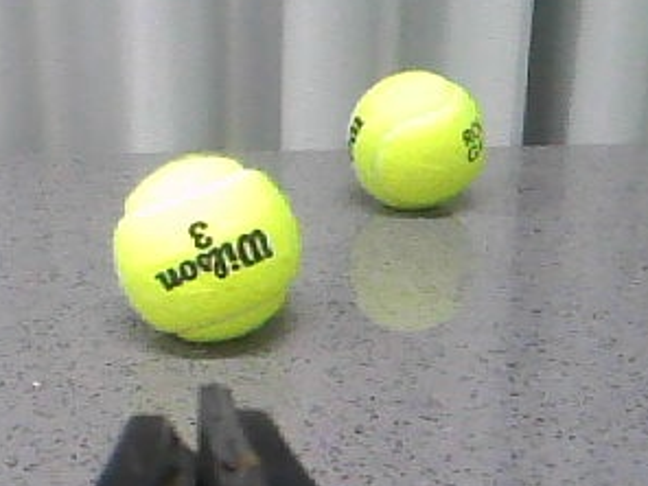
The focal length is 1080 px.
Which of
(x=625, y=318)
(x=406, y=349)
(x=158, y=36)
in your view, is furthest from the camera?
(x=158, y=36)

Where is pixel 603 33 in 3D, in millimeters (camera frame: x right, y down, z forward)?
(161, -122, 661)

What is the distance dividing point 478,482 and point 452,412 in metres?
0.040

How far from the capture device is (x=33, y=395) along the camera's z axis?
0.345m

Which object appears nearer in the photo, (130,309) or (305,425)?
(305,425)

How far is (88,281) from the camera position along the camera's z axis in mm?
442

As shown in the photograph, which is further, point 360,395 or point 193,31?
point 193,31

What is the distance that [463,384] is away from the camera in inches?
14.39

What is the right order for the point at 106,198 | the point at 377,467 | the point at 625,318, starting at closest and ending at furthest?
the point at 377,467 → the point at 625,318 → the point at 106,198

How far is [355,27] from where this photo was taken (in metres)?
0.645

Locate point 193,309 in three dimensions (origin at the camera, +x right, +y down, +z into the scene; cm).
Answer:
(-4.4, 2.3, 36.1)

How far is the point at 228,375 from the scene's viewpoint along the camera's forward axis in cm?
36.4

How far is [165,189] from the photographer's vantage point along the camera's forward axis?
0.367 metres

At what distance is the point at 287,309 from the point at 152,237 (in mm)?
77

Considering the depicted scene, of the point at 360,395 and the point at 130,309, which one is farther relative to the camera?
the point at 130,309

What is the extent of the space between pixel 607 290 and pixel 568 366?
78 millimetres

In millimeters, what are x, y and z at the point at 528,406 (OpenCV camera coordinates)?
(64, 51, 352)

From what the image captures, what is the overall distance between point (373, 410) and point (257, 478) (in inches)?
9.94

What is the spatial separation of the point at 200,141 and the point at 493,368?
12.91 inches

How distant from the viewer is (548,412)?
1.143 feet

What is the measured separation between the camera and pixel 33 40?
2.108 ft

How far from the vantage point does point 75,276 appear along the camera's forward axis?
1.466 ft

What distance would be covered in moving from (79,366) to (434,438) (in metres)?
0.123
